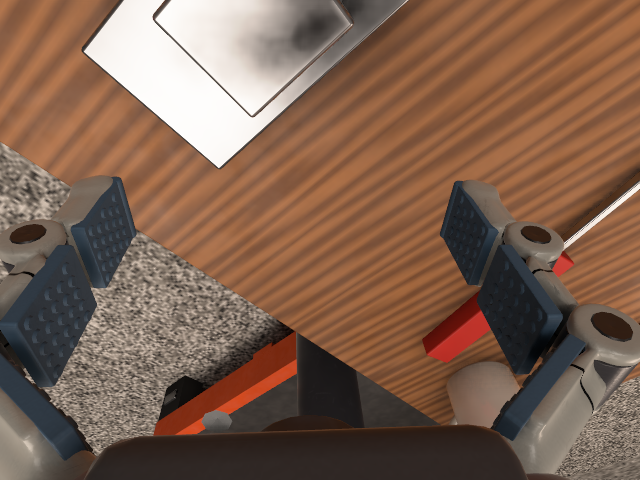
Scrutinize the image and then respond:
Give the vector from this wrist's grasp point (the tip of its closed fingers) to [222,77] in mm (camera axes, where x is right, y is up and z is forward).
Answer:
(-32, 57, 35)

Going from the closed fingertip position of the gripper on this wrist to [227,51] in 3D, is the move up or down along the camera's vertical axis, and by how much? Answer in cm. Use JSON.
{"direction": "up", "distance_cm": 6.6}

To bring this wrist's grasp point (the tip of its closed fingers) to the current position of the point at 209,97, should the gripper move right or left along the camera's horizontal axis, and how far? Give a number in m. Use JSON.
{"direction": "left", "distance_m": 0.046}

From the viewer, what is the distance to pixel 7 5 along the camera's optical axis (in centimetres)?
21.5

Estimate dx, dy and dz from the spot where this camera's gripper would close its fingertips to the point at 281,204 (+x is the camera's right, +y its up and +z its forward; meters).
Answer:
(-0.019, 0.014, 0.162)

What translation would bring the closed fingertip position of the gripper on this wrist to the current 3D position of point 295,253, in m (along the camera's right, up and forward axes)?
(-0.011, -0.023, 0.192)

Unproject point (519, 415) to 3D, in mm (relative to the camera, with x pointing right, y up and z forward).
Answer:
(34, -30, 71)

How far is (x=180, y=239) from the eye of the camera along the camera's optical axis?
12.42 inches

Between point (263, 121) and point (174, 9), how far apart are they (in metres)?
0.069

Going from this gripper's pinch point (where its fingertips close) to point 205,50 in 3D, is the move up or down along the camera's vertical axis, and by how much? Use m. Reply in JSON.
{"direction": "up", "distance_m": 0.066}

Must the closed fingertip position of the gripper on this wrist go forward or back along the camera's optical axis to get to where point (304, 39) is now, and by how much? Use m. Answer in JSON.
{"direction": "forward", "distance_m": 0.028}

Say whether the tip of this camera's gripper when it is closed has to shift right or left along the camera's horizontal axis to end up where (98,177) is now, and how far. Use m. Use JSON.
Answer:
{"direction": "left", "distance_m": 0.058}

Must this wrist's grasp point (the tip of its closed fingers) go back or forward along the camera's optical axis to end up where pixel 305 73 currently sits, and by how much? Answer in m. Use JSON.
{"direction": "forward", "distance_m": 0.063}

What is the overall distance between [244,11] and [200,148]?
83mm

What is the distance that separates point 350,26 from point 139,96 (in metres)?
0.110

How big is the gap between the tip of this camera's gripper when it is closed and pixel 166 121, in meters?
0.113

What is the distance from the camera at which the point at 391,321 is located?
39.0 cm

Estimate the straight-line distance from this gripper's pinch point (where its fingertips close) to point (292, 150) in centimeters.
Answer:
14.5

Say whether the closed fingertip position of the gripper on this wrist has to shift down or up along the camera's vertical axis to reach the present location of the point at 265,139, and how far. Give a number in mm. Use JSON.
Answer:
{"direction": "up", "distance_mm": 54}

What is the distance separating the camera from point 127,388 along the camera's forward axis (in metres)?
1.865
